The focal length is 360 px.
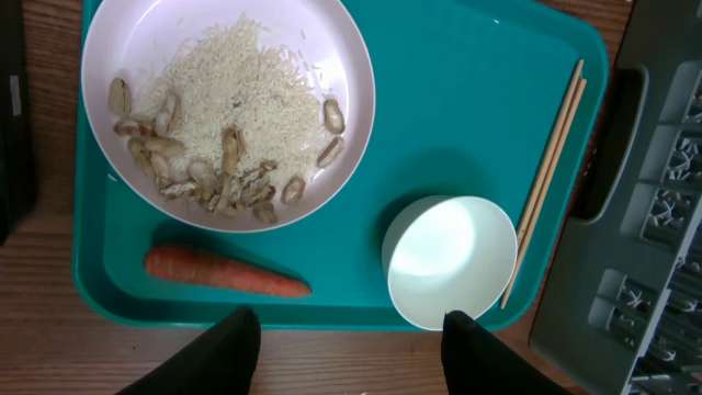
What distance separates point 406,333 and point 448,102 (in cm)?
22.5

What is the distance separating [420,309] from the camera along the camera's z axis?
1.013ft

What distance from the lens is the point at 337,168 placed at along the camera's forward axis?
27.6 cm

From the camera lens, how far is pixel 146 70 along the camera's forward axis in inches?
9.00

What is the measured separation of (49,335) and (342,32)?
309 millimetres

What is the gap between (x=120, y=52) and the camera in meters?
0.221

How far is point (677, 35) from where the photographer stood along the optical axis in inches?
11.81

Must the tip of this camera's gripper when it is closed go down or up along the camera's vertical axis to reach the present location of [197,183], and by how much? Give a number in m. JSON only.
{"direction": "up", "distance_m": 0.044}

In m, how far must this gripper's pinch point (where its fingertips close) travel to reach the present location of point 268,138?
0.185

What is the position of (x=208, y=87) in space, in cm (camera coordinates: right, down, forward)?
(-9.6, -7.5, 23.8)

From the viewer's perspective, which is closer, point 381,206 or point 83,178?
point 83,178

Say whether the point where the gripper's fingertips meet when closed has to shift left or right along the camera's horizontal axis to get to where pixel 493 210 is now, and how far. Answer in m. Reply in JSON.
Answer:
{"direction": "right", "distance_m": 0.116}

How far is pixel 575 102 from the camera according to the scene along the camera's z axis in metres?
0.334

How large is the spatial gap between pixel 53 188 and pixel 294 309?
0.648ft

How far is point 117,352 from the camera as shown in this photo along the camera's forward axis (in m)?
0.280

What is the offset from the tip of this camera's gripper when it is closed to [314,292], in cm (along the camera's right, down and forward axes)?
(-3.2, 4.9, 21.9)

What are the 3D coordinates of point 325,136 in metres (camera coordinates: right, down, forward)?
(-0.021, -0.048, 0.274)

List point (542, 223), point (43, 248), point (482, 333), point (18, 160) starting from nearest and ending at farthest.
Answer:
1. point (482, 333)
2. point (18, 160)
3. point (43, 248)
4. point (542, 223)

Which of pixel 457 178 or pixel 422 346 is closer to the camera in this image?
pixel 457 178

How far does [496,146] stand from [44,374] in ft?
1.359

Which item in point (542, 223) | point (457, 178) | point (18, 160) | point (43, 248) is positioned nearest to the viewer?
point (18, 160)

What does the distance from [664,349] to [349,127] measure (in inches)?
13.95

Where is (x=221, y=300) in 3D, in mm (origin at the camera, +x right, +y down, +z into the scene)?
(-107, 83, 290)

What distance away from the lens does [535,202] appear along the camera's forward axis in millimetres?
357

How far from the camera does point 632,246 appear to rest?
0.321 m

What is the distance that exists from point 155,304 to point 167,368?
24.9 cm

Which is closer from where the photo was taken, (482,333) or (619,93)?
(482,333)
